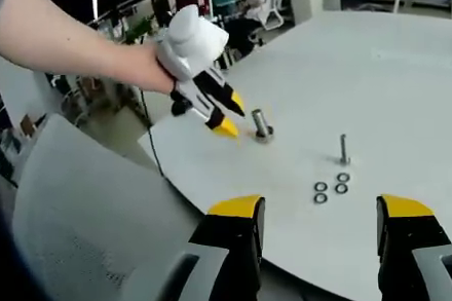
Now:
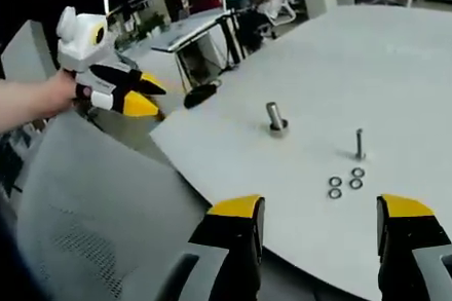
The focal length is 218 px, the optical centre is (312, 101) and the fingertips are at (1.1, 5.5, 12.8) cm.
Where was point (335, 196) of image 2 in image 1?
[321, 201]
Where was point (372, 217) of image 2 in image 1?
[368, 218]
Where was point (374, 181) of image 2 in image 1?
[361, 185]
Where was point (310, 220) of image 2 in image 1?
[297, 225]
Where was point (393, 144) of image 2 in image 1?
[378, 148]
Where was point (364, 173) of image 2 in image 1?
[349, 177]
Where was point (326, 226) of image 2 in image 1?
[312, 231]
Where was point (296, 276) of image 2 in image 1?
[285, 280]
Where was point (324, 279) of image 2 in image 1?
[313, 283]
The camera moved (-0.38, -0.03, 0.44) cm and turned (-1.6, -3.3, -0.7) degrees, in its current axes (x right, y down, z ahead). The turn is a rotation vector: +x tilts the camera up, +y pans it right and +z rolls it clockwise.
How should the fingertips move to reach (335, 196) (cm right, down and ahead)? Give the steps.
In image 1: (321, 201)
Lens distortion: small
Corrected for the turn = (321, 201) rotated by (1.6, 3.3, 0.7) degrees = (332, 194)
Parallax in x = 332 - 335 = -3 px, too small to triangulate
Depth ≈ 27.6 cm
Right of the camera ≈ 3.2 cm
Down from the camera ≈ 12.9 cm
Offset = (right, down, depth) - fingertips = (3.2, 12.9, 27.6) - (1.1, 5.5, 12.8) = (2.1, 7.4, 14.8) cm
Between the fingers? no
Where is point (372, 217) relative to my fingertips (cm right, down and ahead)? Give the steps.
In image 1: (368, 218)
Lens distortion: too large to triangulate
Depth ≈ 23.9 cm
Right of the camera ≈ 7.6 cm
Down from the camera ≈ 14.5 cm
Offset = (right, down, depth) - fingertips = (7.6, 14.5, 23.9) - (1.1, 5.5, 12.8) = (6.5, 9.0, 11.1) cm
Between the fingers? no
